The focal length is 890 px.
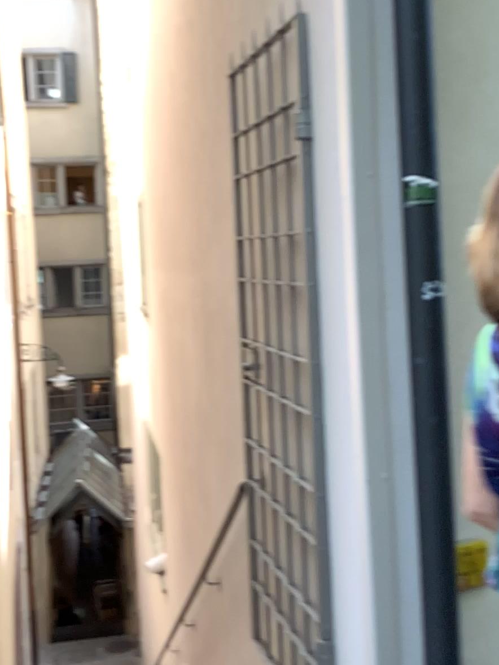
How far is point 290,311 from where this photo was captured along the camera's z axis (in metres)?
2.71

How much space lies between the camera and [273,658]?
3202 millimetres

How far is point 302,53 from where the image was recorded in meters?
2.48

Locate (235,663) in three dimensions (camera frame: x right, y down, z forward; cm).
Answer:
(-7, 161, 446)

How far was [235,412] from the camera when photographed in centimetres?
431

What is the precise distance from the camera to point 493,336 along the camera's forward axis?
1.25 metres

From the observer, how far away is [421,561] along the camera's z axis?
7.06 ft

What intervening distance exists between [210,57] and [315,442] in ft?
7.17

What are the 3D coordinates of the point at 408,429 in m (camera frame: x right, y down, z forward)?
(0.38, 0.23, 2.13)

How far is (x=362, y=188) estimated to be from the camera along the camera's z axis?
6.83 feet

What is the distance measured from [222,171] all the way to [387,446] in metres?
2.13

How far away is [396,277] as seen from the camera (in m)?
2.08

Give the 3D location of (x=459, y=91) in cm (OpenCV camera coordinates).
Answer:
(53, -60, 221)

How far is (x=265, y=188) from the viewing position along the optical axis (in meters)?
2.96
